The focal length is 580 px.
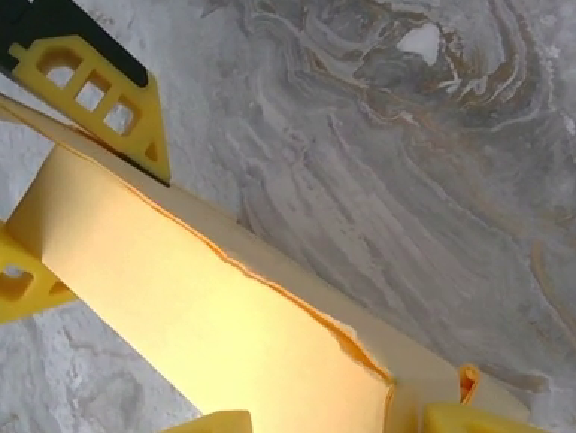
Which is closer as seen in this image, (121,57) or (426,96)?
(121,57)

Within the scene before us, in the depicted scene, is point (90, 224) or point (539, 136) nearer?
point (90, 224)

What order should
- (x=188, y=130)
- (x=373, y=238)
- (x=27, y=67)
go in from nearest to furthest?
(x=27, y=67), (x=373, y=238), (x=188, y=130)

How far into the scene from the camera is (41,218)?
0.600 ft

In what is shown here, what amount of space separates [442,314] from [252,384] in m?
0.114

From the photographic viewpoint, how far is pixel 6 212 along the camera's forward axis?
362 mm

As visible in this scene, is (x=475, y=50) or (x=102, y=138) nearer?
(x=102, y=138)

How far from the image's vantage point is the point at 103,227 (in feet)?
0.546

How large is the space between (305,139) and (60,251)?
0.132m

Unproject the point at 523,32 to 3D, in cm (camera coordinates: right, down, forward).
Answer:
(9.9, -7.8, 23.7)

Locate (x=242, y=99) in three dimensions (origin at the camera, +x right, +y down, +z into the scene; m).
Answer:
(-0.023, -0.060, 0.300)

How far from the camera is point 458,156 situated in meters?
0.235

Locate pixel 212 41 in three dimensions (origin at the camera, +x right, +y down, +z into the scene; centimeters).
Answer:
(-4.1, -9.6, 32.3)

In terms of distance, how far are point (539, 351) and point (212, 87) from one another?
20.7 centimetres

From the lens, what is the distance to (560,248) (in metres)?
0.206

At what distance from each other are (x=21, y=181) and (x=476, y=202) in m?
0.274

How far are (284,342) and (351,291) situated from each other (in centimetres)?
11.9

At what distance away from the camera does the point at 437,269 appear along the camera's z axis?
0.225 metres

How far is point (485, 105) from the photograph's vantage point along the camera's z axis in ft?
0.774

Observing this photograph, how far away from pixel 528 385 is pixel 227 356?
0.120 m

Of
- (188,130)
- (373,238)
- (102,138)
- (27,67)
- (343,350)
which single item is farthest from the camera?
(188,130)

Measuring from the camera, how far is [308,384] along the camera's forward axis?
117mm

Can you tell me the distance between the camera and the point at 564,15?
230 millimetres
